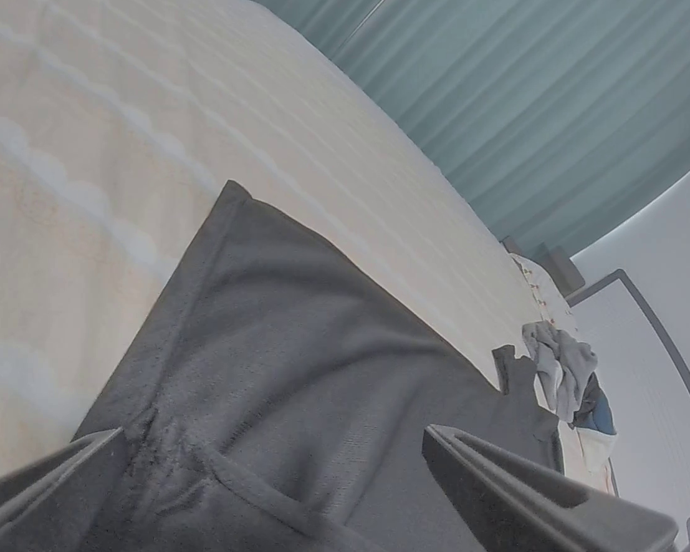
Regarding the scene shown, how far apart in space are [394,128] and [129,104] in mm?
989

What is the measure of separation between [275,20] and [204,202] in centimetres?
110.0

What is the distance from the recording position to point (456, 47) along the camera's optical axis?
1.256 m

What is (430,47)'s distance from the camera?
126.4cm

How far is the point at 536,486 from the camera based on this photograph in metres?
0.059

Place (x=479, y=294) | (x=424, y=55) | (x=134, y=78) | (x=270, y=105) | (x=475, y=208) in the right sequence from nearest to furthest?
1. (x=134, y=78)
2. (x=270, y=105)
3. (x=479, y=294)
4. (x=424, y=55)
5. (x=475, y=208)

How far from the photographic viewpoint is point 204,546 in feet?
0.259

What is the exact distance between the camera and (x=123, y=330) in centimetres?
10.5

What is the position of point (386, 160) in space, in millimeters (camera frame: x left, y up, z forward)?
(-82, 218, 604)

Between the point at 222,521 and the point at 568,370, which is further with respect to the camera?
the point at 568,370

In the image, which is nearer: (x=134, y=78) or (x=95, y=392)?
(x=95, y=392)

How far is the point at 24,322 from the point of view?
76mm

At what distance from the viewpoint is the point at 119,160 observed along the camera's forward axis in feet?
0.467

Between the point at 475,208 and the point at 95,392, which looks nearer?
the point at 95,392

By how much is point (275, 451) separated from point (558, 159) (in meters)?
1.907

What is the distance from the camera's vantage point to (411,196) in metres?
0.584

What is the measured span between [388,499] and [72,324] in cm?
17.1

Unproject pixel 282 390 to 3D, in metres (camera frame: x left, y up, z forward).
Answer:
(0.027, -0.052, 0.140)

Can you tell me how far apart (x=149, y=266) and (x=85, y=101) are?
0.407 ft

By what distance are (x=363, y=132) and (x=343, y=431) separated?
593mm

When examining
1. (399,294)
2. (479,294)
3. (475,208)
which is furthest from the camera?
(475,208)

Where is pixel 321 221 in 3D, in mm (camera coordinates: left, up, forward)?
(19, 46, 271)

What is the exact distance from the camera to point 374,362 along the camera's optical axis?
206mm
